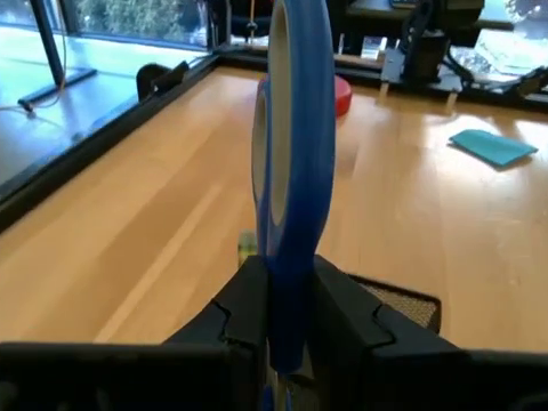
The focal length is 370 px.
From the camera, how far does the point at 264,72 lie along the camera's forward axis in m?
0.693

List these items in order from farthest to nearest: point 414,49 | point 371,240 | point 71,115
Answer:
1. point 71,115
2. point 414,49
3. point 371,240

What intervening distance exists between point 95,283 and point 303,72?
26.6 centimetres

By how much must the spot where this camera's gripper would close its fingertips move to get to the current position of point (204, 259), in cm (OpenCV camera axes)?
(-6.0, 2.6, 20.3)

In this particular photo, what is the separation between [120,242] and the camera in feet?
1.047

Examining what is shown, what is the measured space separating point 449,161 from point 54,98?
2.768 meters

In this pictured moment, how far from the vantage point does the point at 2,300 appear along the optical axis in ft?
0.849

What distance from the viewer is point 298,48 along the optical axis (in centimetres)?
7.9

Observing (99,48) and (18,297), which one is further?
(99,48)

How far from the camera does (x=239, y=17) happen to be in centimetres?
210.1

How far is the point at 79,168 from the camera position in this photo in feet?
1.304

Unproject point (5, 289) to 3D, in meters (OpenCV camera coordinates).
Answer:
(-0.208, 0.065, 0.266)

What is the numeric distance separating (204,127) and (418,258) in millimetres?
319

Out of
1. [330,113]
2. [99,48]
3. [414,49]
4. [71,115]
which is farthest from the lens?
[99,48]

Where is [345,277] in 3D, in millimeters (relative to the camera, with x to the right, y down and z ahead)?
(17, 17, 90)

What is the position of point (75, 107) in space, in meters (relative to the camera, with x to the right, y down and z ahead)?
(-1.346, -0.664, 2.399)

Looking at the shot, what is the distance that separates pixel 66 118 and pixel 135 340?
2.465 meters

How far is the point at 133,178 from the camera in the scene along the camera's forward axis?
397 millimetres

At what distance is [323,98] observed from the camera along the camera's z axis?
80mm

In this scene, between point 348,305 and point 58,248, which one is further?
point 58,248

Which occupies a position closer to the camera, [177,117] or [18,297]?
[18,297]

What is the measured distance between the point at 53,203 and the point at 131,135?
0.511 ft

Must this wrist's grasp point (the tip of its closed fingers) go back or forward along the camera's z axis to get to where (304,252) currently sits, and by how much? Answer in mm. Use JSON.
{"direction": "back", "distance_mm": 23}

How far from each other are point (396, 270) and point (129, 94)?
2.728 meters

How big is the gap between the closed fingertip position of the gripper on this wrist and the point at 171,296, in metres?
0.194

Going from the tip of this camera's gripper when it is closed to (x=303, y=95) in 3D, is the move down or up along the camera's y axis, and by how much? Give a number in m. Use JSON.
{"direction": "up", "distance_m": 0.043}

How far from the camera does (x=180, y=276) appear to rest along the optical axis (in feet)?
0.968
